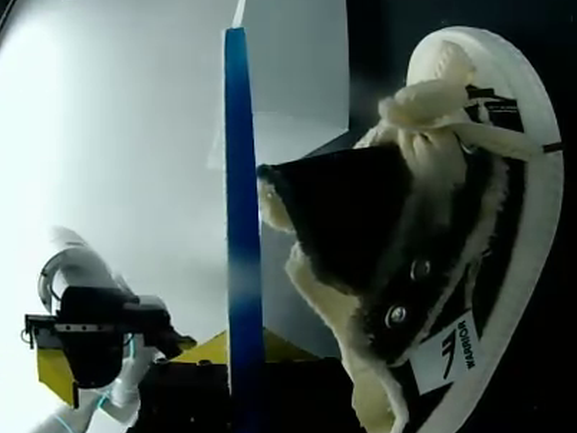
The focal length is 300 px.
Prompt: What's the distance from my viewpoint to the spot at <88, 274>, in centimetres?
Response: I'd estimate 26.7 cm.

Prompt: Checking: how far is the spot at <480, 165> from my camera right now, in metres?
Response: I'd say 0.103 m.

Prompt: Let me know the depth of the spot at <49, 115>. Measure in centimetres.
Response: About 122.1 cm from the camera.

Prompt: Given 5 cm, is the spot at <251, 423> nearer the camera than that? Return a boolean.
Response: False

